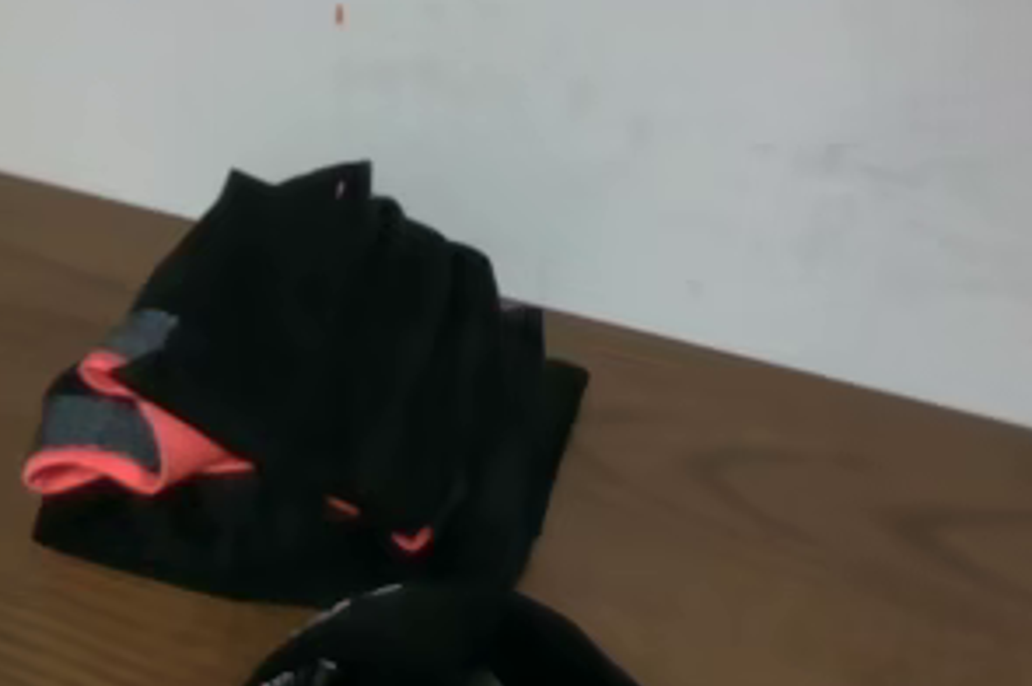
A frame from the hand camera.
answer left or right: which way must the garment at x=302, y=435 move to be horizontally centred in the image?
right
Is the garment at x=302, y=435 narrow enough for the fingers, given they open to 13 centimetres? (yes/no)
no
